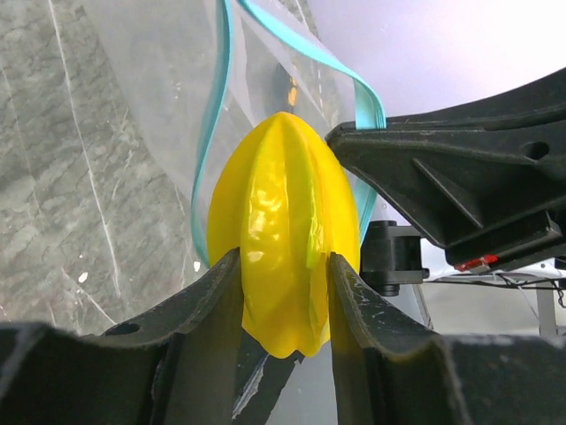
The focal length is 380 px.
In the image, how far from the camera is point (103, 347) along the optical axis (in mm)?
42

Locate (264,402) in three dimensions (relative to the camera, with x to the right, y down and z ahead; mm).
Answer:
(-20, 210, 421)

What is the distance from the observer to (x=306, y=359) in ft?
1.622

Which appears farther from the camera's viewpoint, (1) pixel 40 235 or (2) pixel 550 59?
(2) pixel 550 59

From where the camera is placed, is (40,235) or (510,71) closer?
(40,235)

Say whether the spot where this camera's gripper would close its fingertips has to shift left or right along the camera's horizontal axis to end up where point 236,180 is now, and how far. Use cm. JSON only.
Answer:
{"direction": "left", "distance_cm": 1.9}

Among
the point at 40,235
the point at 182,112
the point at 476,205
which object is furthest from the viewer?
the point at 182,112

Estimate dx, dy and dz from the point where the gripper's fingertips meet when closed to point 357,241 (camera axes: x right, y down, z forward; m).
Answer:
(0.029, -0.006, 0.008)

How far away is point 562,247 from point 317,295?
10.9 cm

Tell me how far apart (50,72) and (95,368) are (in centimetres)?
30.4

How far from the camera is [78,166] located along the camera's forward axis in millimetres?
293

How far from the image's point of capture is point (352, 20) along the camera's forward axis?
60.0 centimetres

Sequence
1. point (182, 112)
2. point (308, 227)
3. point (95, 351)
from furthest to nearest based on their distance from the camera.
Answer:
point (182, 112)
point (308, 227)
point (95, 351)

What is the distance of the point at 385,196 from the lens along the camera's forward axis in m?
0.177

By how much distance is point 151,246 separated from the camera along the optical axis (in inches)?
13.18

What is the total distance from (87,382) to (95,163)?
0.955 feet

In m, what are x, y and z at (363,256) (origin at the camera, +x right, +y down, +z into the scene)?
(0.095, 0.052, 0.445)

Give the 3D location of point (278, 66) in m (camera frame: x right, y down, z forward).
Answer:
(-0.006, -0.191, 0.502)

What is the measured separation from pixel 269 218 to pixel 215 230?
2.4 cm

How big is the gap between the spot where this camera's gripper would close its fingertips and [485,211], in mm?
93

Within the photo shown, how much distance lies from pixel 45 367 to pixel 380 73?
663 mm

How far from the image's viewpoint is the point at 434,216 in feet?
0.597

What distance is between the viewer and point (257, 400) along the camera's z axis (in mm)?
413

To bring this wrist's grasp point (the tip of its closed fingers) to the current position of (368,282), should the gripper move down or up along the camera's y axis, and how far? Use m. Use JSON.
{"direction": "down", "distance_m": 0.062}

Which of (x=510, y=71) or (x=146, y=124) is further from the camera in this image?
(x=510, y=71)

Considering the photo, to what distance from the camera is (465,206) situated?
16.6cm

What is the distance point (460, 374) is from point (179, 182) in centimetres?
35.4
